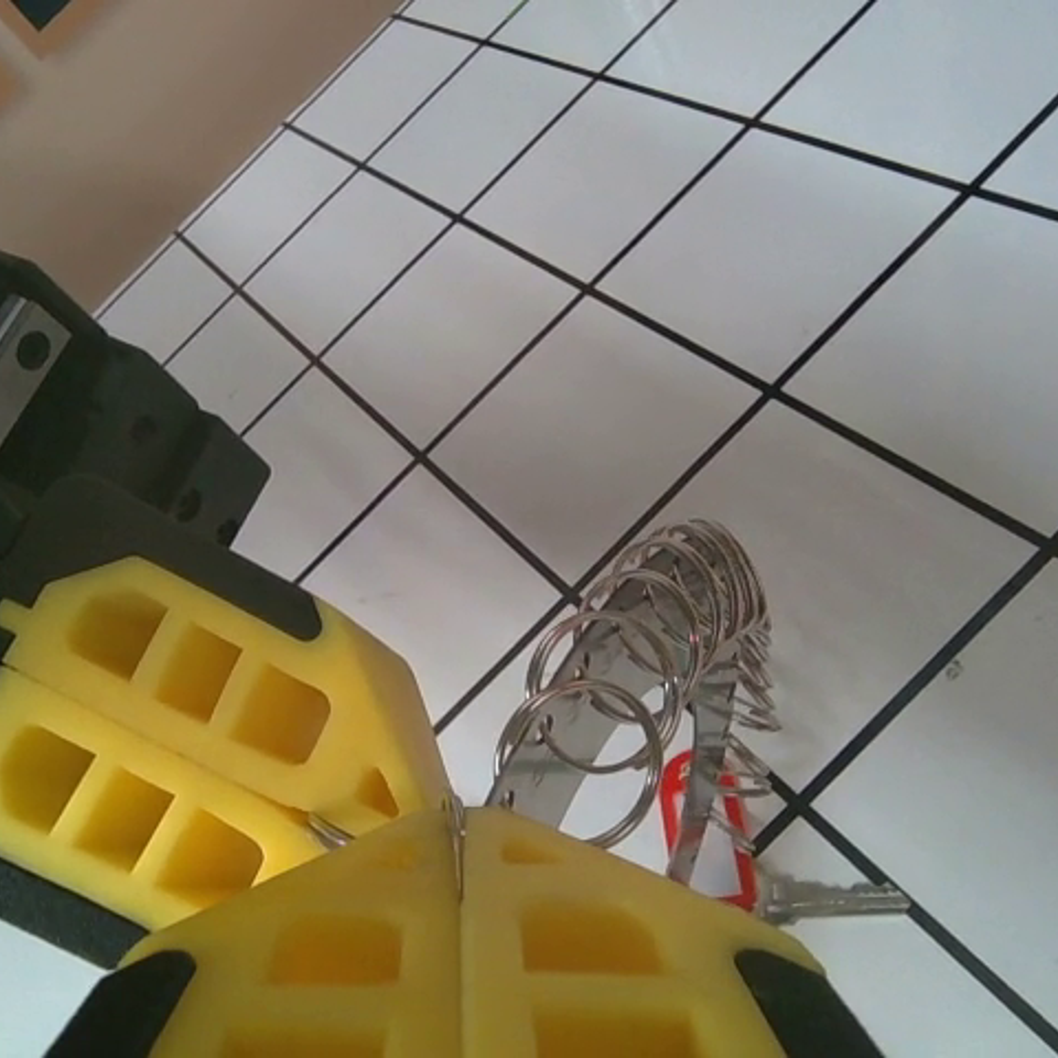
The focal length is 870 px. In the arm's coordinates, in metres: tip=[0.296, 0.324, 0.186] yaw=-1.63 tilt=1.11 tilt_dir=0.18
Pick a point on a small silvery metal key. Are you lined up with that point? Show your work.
Small silvery metal key: pixel (787, 898)
Where the gripper would land if lowered vertically: (757, 1007)
Error right in the picture ≈ 0.014 m
Error up in the picture ≈ 0.025 m
Picture right, in the arm's axes = (cos(yaw), sin(yaw)) = (cos(-1.63), sin(-1.63)) = (-0.059, -0.998)
Picture up, in the arm's axes = (-sin(yaw), cos(yaw)) = (0.998, -0.059)
Move = error right * picture right + error up * picture up = 0.014 * (-0.059, -0.998) + 0.025 * (0.998, -0.059) = (0.024, -0.015) m
Goal = tip + move = (0.296, 0.324) + (0.024, -0.015) = (0.320, 0.309) m
Distance to move = sqrt(0.024^2 + (-0.015)^2) = 0.028 m
Lined up (within 0.02 m)? 0.028 >= 0.02, so no
